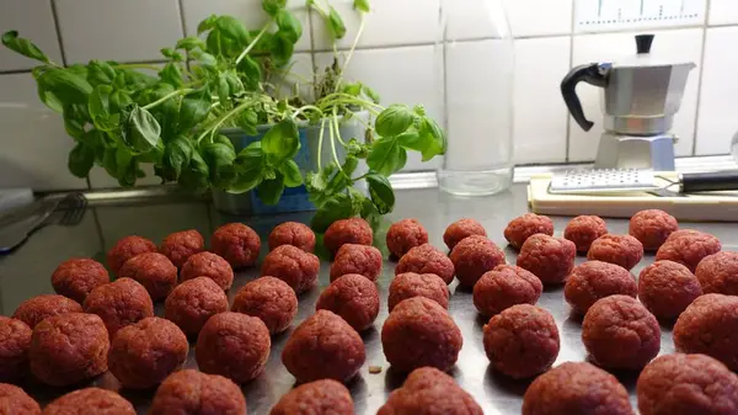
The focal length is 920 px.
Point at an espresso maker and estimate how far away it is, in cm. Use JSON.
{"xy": [632, 107], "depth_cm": 100.6}
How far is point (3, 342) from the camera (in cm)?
69.3
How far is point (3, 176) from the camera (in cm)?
110.7
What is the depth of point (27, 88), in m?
1.074
